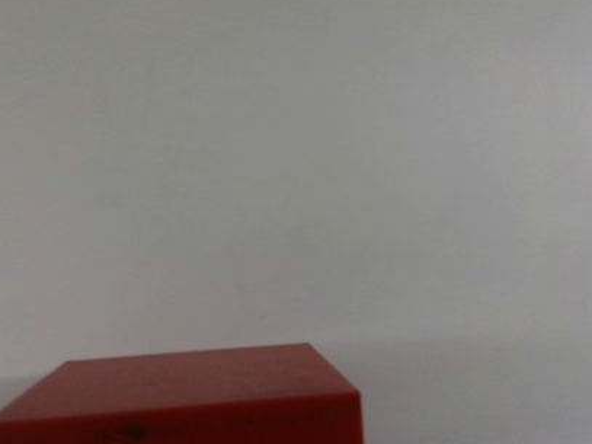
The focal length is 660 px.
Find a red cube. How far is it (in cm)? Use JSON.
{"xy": [178, 408], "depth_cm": 10.4}
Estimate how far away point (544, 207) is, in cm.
16.2
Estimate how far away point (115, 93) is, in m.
0.162
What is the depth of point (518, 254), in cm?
16.4
